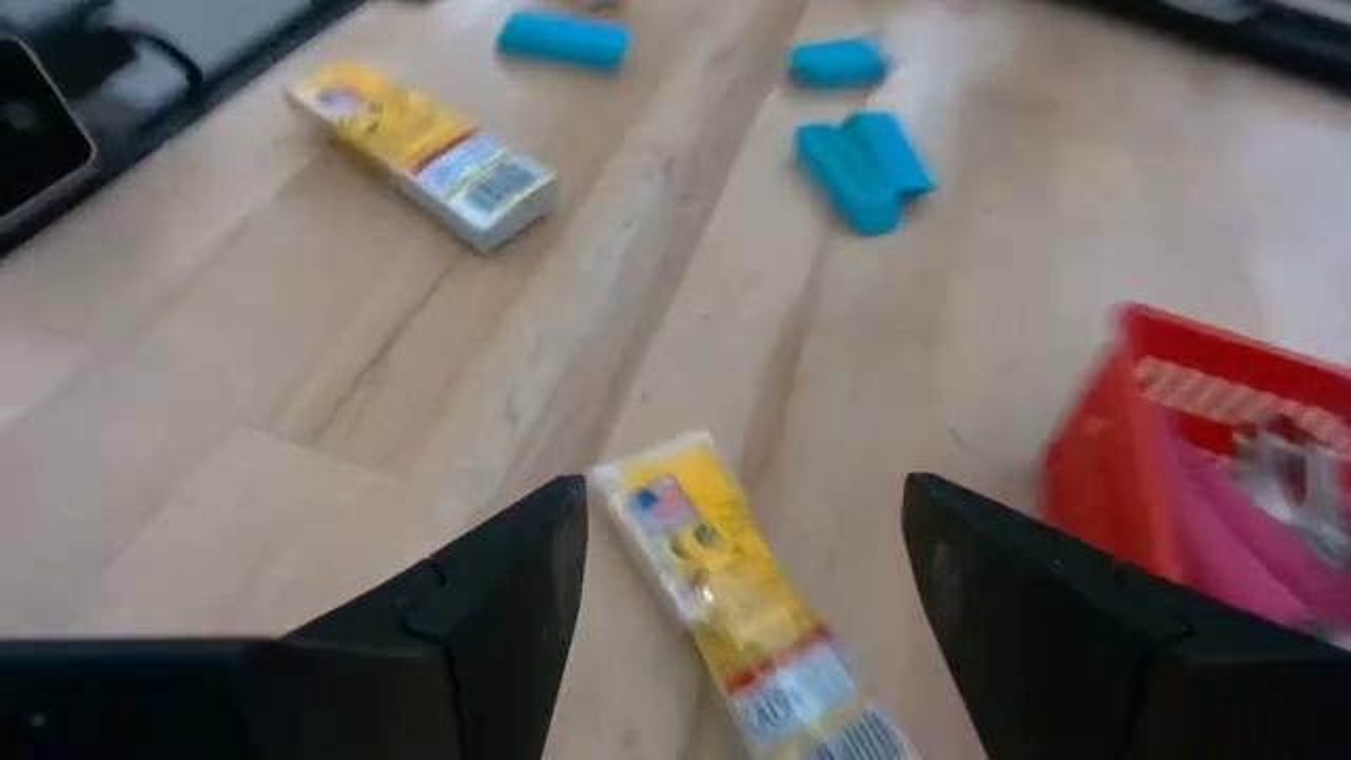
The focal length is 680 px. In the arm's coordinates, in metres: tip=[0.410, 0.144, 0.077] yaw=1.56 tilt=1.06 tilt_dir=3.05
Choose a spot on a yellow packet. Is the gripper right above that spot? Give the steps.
Yellow packet: pixel (678, 505)
Where the gripper would land: (683, 629)
Offset right in the image ≈ -0.002 m
Offset up in the image ≈ 0.028 m
Image right, in the arm's axes = (cos(yaw), sin(yaw)) = (cos(1.56), sin(1.56)) = (0.011, 1.000)
Image up, in the arm's axes = (-sin(yaw), cos(yaw)) = (-1.000, 0.011)
Move = offset right × image right + offset up × image up = -0.002 × (0.011, 1.000) + 0.028 × (-1.000, 0.011) = (-0.028, -0.002) m
Goal = tip + move = (0.410, 0.144) + (-0.028, -0.002) = (0.382, 0.142) m
Distance to move = √((-0.028)² + (-0.002)²) = 0.028 m
Lined up (within 0.02 m)? 0.028 ≥ 0.02, so no
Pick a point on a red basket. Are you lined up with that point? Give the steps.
Red basket: pixel (1189, 381)
Where the gripper would land: (683, 629)
Offset right in the image ≈ 0.138 m
Offset up in the image ≈ 0.066 m
Image right, in the arm's axes = (cos(yaw), sin(yaw)) = (cos(1.56), sin(1.56)) = (0.011, 1.000)
Image up, in the arm's axes = (-sin(yaw), cos(yaw)) = (-1.000, 0.011)
Move = offset right × image right + offset up × image up = 0.138 × (0.011, 1.000) + 0.066 × (-1.000, 0.011) = (-0.064, 0.139) m
Goal = tip + move = (0.410, 0.144) + (-0.064, 0.139) = (0.346, 0.283) m
Distance to move = √((-0.064)² + 0.139²) = 0.153 m
Lined up (within 0.02 m)? 0.153 ≥ 0.02, so no
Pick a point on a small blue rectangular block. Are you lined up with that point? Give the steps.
Small blue rectangular block: pixel (841, 62)
Where the gripper would land: (683, 629)
Offset right in the image ≈ 0.074 m
Offset up in the image ≈ 0.274 m
Image right, in the arm's axes = (cos(yaw), sin(yaw)) = (cos(1.56), sin(1.56)) = (0.011, 1.000)
Image up, in the arm's axes = (-sin(yaw), cos(yaw)) = (-1.000, 0.011)
Move = offset right × image right + offset up × image up = 0.074 × (0.011, 1.000) + 0.274 × (-1.000, 0.011) = (-0.273, 0.077) m
Goal = tip + move = (0.410, 0.144) + (-0.273, 0.077) = (0.137, 0.221) m
Distance to move = √((-0.273)² + 0.077²) = 0.284 m
Lined up (within 0.02 m)? 0.284 ≥ 0.02, so no
